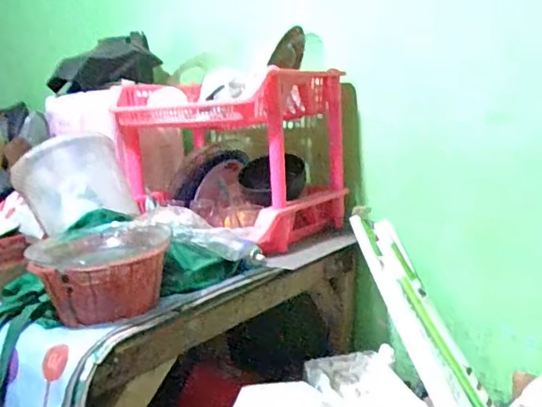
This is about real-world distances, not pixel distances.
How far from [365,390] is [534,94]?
0.654 meters

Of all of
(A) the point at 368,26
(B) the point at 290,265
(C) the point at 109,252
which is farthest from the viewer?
(A) the point at 368,26

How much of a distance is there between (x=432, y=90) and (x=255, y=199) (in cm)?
43.5

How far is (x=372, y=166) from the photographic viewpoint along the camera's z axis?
1.177m

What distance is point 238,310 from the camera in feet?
3.038

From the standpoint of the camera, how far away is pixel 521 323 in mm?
1041

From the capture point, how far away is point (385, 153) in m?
1.149

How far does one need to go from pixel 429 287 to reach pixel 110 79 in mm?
903

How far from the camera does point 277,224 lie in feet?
3.305

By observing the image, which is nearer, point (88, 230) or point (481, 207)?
point (88, 230)

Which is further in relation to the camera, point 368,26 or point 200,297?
point 368,26

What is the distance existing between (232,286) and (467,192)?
0.505 meters

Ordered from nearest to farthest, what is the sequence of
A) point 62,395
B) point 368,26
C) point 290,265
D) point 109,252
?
point 62,395 < point 109,252 < point 290,265 < point 368,26

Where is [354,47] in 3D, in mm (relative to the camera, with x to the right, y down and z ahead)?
(182, -340, 1153)

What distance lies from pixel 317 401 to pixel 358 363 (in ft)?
0.951

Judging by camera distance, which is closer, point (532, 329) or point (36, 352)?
point (36, 352)

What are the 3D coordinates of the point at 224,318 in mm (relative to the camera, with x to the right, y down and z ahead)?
(-78, 195, 900)

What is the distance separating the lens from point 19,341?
73.6cm

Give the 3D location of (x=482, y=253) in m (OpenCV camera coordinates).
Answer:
(0.422, 0.101, 1.053)

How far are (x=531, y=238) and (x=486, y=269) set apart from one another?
109 mm

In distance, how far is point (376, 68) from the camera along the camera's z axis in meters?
1.137

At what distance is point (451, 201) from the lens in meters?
1.066

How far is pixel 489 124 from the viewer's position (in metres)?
1.001
